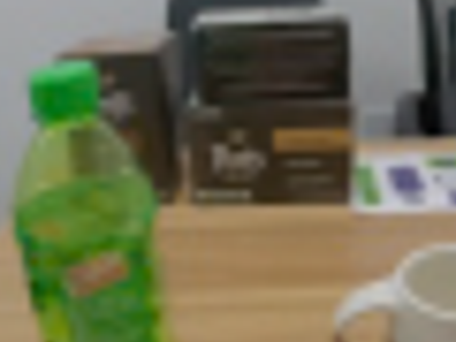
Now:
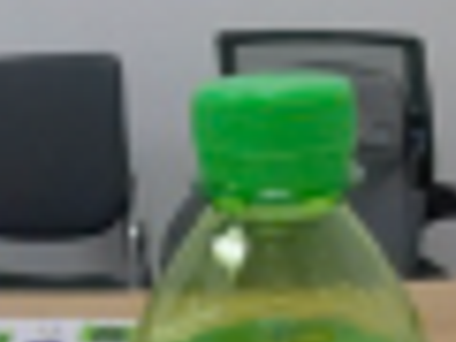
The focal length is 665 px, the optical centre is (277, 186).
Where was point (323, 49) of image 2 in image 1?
out of view
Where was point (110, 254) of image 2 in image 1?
hidden
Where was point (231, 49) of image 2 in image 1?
out of view
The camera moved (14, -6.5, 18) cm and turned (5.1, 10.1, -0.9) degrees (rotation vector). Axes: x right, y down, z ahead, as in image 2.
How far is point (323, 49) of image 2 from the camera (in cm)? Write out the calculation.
Same point in image 1: out of view, so can't triangulate
Depth by eye: about 132.8 cm
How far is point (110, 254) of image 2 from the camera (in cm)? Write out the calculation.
Same point in image 1: hidden, so can't triangulate
Depth by eye: about 165.9 cm
